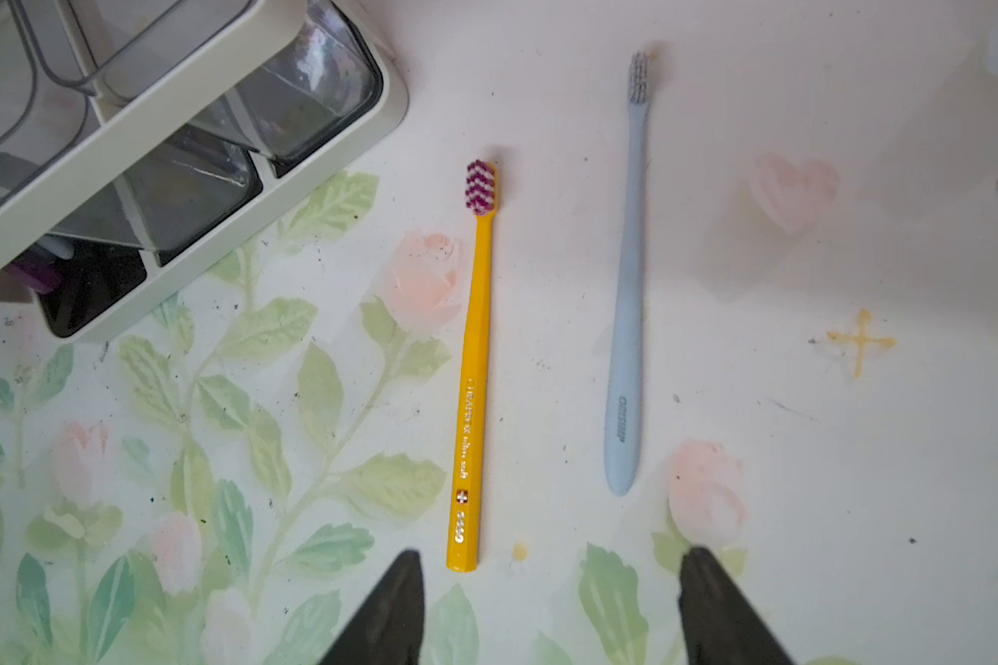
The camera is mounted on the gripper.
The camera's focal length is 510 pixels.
estimated depth of the pale blue toothbrush at [623, 392]: 232 mm
lateral correction for the pale blue toothbrush at [623, 392]: Right
remaining stroke from the gripper tips to the yellow toothbrush at [481, 195]: 166 mm
the yellow toothbrush at [481, 195] height off gripper centerline, wrist view: Up: 13 mm
left or right from the fingertips to the yellow toothbrush at [481, 195]: Left
